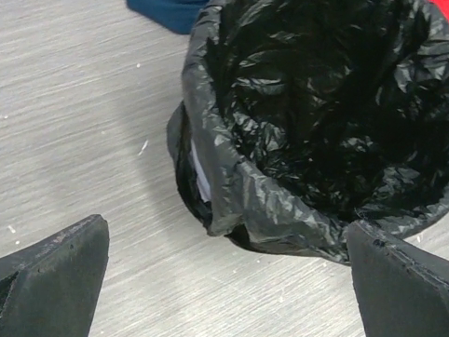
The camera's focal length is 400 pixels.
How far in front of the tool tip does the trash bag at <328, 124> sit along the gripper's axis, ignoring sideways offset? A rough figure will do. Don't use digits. Twenty-seven centimetres
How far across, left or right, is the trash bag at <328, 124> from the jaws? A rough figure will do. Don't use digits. Right eleven centimetres
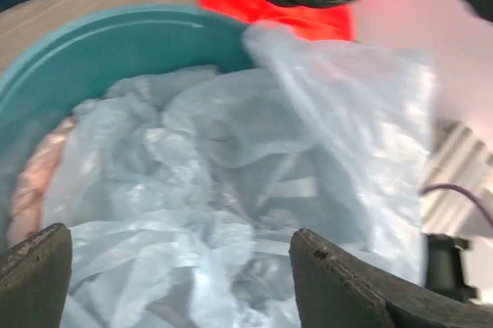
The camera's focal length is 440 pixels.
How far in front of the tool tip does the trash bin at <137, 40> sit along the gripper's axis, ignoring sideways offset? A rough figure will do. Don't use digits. Eighteen centimetres
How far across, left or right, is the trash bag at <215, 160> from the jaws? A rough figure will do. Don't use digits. Right two centimetres
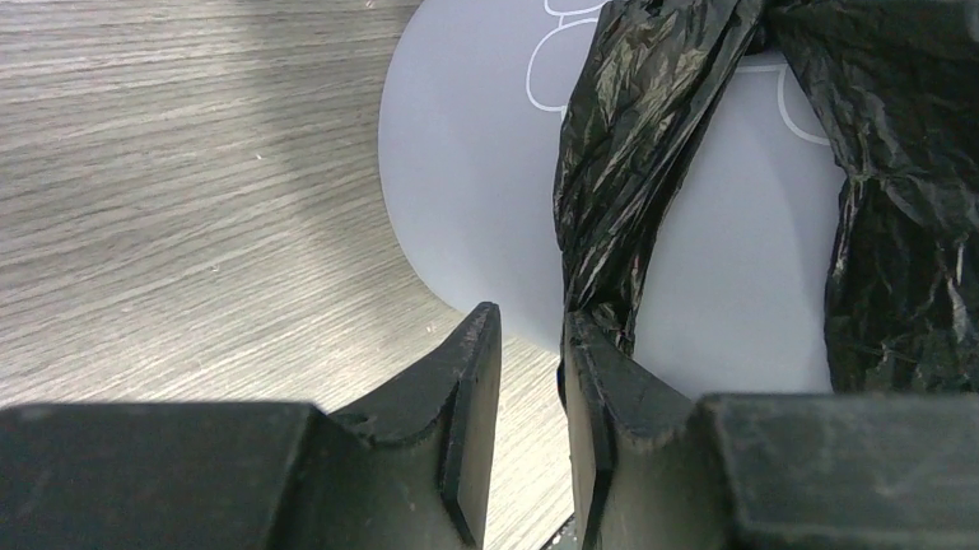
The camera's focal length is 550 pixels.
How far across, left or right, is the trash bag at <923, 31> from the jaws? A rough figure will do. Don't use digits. Right seven centimetres
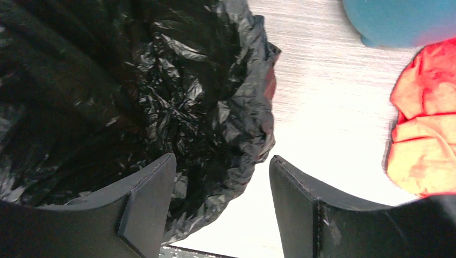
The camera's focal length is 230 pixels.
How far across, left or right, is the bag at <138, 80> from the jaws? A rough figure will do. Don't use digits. Left thirteen centimetres
